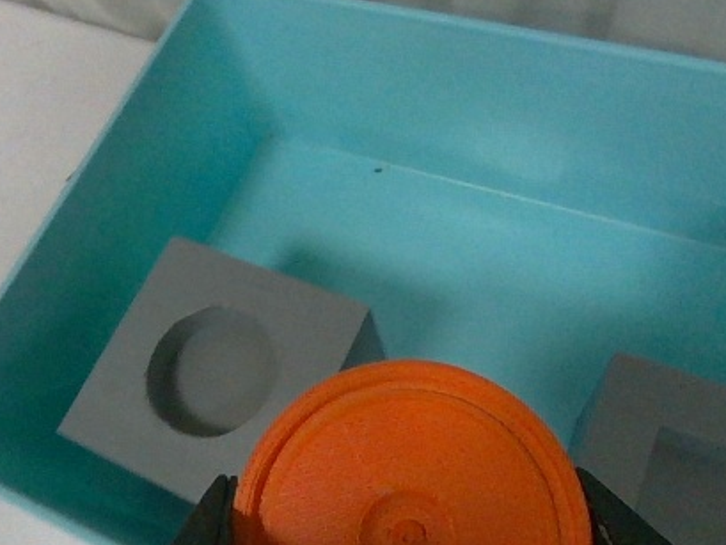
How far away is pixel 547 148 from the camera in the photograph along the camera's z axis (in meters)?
0.34

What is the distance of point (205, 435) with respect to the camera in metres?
0.25

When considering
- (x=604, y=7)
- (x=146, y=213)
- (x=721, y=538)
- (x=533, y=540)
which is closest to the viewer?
(x=533, y=540)

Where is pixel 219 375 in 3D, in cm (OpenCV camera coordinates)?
(-5.6, 4.0, 26.9)

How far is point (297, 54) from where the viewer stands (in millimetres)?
348

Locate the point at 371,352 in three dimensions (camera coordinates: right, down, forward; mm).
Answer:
(3, 32, 282)

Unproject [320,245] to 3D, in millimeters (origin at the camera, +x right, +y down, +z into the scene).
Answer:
(-23, -14, 376)

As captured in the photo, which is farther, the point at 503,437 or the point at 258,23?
the point at 258,23

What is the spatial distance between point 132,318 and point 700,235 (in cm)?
26.0

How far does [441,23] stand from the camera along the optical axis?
301 millimetres

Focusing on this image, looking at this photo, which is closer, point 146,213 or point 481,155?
point 146,213

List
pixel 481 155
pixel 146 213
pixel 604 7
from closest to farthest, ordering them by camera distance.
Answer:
pixel 604 7
pixel 146 213
pixel 481 155

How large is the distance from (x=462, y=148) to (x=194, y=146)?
13.3cm

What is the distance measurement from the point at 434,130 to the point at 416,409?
0.28 meters

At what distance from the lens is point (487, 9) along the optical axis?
305 millimetres

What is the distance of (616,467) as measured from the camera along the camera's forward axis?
226 mm

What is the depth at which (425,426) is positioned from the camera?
0.296 ft

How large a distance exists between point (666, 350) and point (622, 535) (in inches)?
10.49

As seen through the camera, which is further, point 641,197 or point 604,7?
point 641,197

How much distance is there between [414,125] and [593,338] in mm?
134

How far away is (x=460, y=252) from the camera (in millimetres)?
363

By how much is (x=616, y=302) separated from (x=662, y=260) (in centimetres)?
3.1

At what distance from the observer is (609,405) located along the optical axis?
0.24 m
